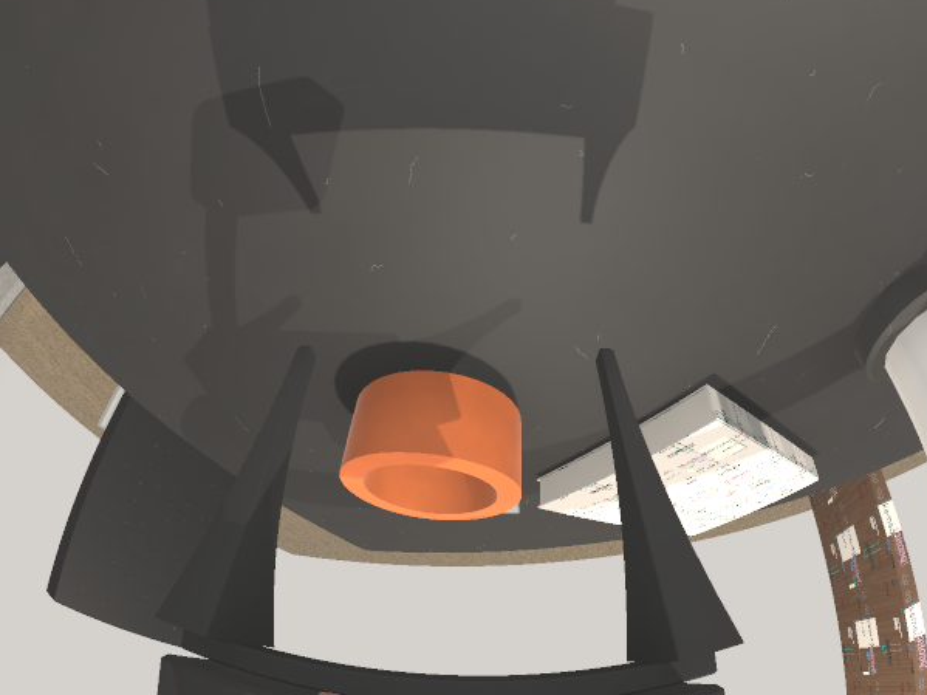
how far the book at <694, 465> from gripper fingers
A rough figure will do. 8 inches
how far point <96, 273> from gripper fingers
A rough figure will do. 9 inches
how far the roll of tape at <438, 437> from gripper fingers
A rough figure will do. 3 inches
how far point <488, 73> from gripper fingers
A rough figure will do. 4 inches
